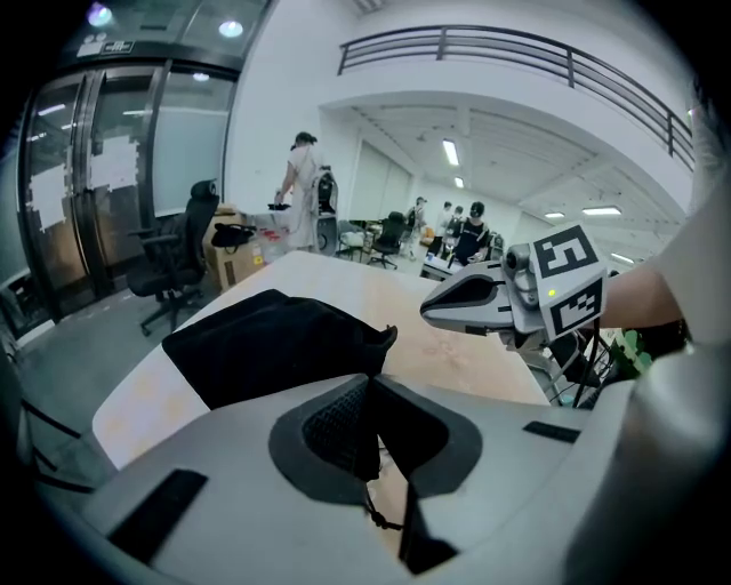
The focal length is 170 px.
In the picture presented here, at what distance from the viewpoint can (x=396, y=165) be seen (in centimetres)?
438.0

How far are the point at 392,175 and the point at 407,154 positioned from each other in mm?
728

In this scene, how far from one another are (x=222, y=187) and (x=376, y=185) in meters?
3.506

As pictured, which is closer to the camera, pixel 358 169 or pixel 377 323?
pixel 377 323

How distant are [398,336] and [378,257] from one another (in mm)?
3594

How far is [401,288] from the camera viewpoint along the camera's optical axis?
515 millimetres

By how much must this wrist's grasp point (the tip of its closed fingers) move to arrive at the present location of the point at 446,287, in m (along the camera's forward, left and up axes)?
(0.097, -0.090, 0.056)

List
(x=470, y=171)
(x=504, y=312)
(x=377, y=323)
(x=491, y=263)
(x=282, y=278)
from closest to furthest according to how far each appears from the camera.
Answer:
(x=504, y=312)
(x=491, y=263)
(x=377, y=323)
(x=282, y=278)
(x=470, y=171)

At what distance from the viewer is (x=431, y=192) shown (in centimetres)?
528.7

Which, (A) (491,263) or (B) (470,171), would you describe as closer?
(A) (491,263)

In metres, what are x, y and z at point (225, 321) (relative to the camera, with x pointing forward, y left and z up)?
(0.236, 0.237, -0.054)

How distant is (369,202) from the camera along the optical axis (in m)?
4.166

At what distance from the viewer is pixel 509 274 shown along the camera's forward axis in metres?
0.159

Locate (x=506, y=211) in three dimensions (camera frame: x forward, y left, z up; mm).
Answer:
(4572, -4596, 2586)

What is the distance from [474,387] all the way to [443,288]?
0.616ft

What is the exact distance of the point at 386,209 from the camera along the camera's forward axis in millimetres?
5018

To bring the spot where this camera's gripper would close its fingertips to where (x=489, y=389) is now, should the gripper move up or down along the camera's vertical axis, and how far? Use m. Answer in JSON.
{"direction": "down", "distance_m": 0.119}

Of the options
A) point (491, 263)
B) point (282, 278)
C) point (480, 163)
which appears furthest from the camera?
point (480, 163)

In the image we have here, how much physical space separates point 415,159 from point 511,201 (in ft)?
11.416

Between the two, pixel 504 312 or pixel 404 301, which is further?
pixel 404 301

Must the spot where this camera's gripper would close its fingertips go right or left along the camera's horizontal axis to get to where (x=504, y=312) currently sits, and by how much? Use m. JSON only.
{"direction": "right", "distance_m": 0.129}

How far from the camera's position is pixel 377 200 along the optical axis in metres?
4.410

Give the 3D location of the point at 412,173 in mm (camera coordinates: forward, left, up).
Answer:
(4986, -1460, 3846)

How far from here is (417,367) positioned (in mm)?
266

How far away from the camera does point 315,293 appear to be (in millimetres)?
399

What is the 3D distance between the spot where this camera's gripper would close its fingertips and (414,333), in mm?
251

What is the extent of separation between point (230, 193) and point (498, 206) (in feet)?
22.636
